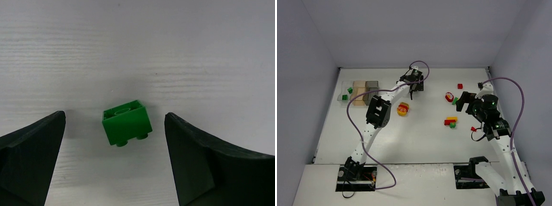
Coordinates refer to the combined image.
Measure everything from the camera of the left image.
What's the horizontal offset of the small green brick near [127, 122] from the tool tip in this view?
right: 1.0 cm
